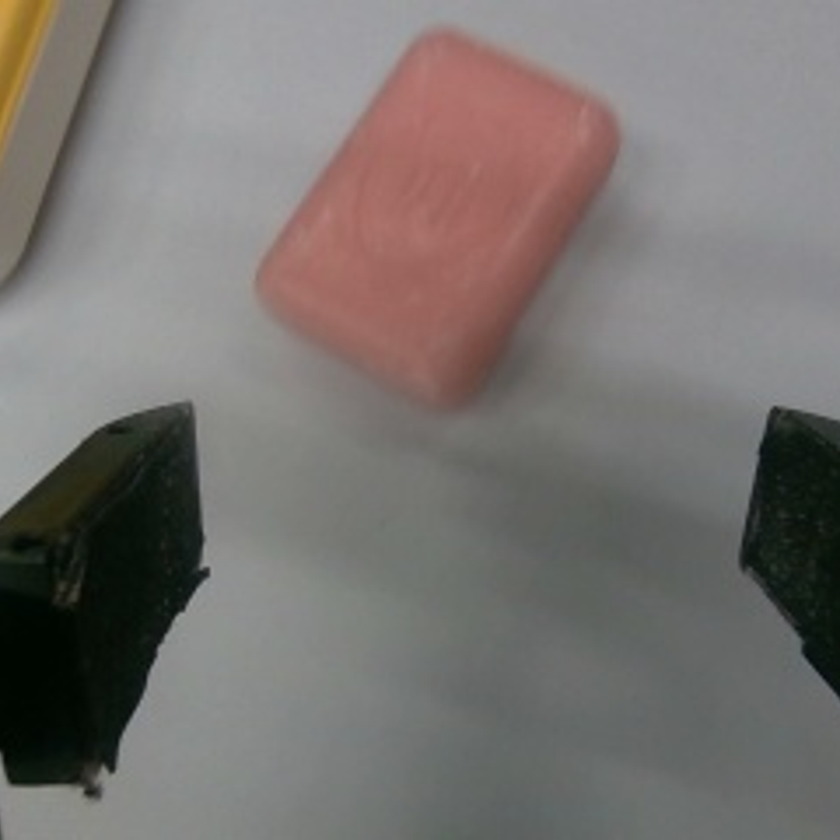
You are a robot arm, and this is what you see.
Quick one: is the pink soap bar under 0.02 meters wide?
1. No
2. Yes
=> 1
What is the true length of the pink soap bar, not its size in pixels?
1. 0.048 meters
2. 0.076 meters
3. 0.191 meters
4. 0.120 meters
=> 2
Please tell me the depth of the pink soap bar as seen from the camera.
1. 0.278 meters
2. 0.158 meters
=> 2
